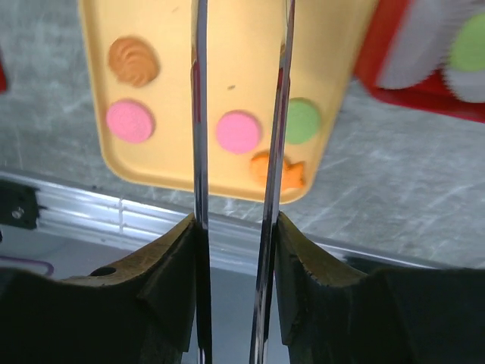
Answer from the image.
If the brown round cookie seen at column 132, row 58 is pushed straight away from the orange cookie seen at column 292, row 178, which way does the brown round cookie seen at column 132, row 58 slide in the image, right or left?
Left.
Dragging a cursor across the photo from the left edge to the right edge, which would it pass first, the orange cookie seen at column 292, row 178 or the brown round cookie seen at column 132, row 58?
The brown round cookie.
